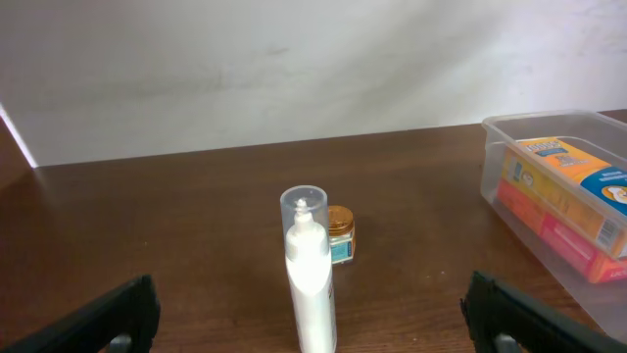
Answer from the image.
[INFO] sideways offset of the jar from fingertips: Right by 1.1 inches
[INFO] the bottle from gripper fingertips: 4.0 inches
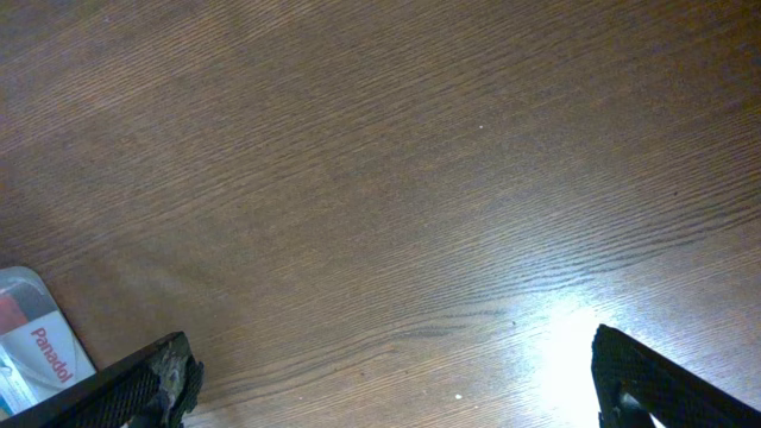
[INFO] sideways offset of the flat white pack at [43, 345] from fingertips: Left by 10.2 inches
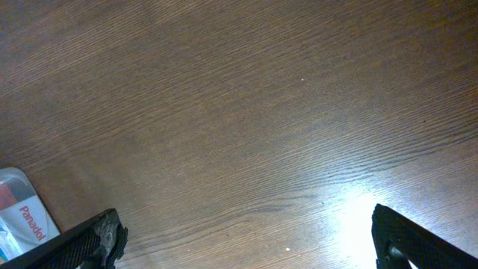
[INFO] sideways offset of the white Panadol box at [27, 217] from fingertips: Left by 10.2 inches
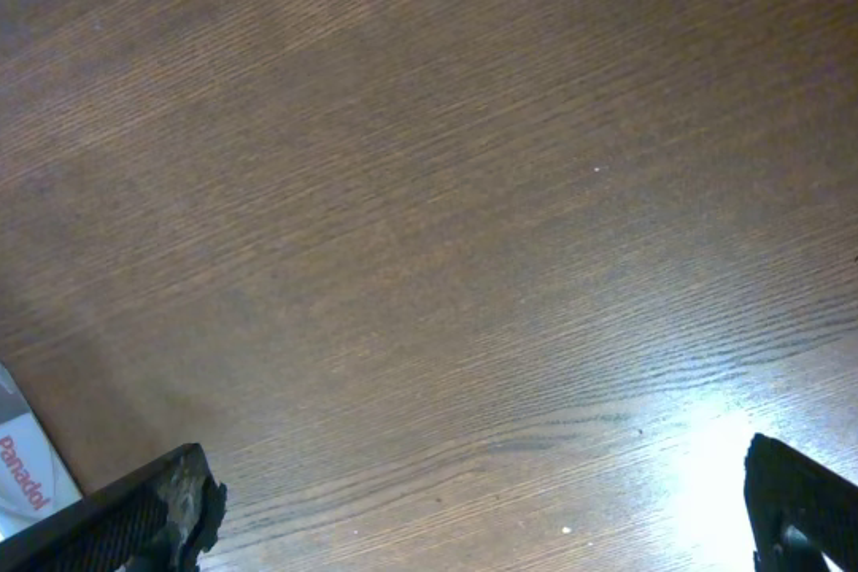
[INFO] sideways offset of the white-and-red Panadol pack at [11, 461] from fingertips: Left by 10.2 inches
